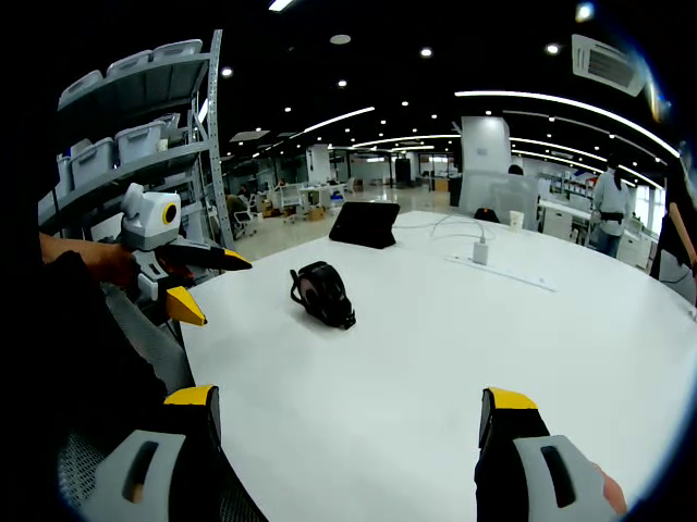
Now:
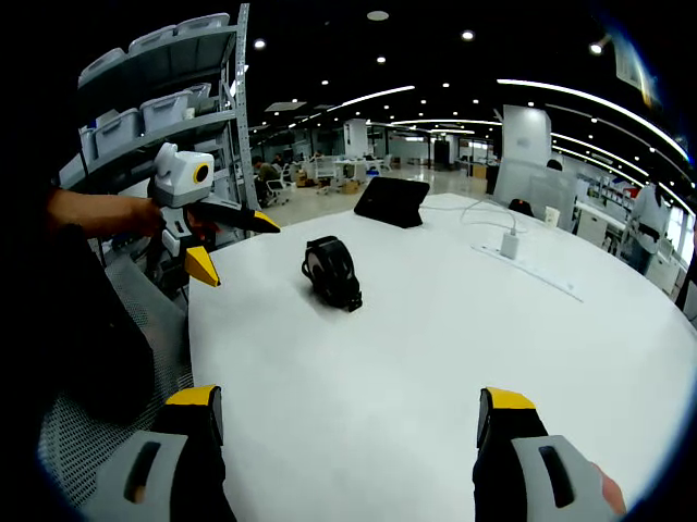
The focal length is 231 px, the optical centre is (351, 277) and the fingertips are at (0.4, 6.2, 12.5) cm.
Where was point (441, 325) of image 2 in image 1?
[431, 331]
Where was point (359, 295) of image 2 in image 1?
[352, 313]
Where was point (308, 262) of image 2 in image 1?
[300, 288]
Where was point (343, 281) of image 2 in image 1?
[337, 302]
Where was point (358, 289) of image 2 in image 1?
[351, 308]
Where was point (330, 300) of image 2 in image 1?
[327, 321]
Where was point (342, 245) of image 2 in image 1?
[332, 268]
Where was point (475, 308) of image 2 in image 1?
[458, 312]
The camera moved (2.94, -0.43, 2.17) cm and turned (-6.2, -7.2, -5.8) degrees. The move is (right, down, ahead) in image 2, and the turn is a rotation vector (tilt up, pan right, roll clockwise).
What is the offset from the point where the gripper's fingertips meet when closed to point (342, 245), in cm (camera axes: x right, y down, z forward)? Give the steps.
Match in image 1: (332, 268)
Lens distortion: small
With the camera's turn undone = (332, 268) rotated by (6.2, 7.2, 5.8) degrees = (363, 242)
Parallax in x = 363 - 342 = 21 px
Pixels from centre = 363 - 351 = 12 px
Depth = (focal length × move right - pixels from centre × move ahead) / parallax = (231 × 2.94 - 12 × 2.17) / 21 = (679.14 - 26.04) / 21 = 653.1 / 21 = 31.1 cm
Right of the camera = (x - centre x) × depth / focal length = (342 - 351) × 31.1 / 231 = -1.2 cm
Down from the camera = (y - centre y) × depth / focal length = (245 - 277) × 31.1 / 231 = -4.3 cm
From the fingertips = (right, down, depth) - fingertips = (-1.2, -4.3, 31.1) - (0.4, 6.2, 12.5) = (-1.6, -10.5, 18.6) cm
Is that point where the fingertips would close? no
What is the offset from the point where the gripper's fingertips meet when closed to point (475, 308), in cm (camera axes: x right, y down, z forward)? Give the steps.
Match in image 1: (458, 312)
Lens distortion: too large to triangulate
Depth by eye ≈ 30.1 cm
Right of the camera ≈ 18.2 cm
Down from the camera ≈ 4.6 cm
From the fingertips = (right, down, depth) - fingertips = (18.2, 4.6, 30.1) - (0.4, 6.2, 12.5) = (17.8, -1.6, 17.6) cm
Is that point where the fingertips would close? no
